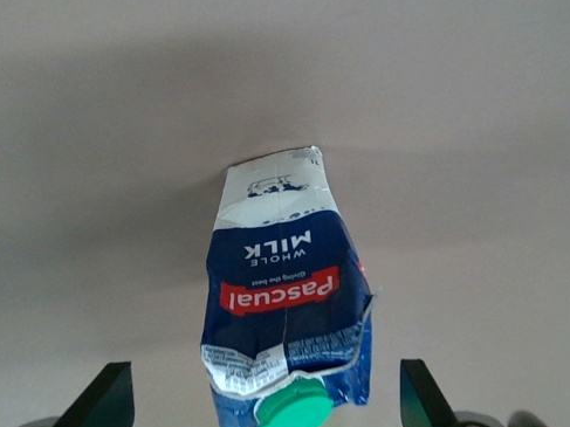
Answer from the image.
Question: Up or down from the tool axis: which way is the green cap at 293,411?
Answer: down

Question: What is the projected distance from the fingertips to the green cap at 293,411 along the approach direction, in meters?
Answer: 0.014

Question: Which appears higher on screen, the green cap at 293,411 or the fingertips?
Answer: the fingertips

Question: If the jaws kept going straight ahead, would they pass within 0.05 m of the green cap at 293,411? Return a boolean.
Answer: true

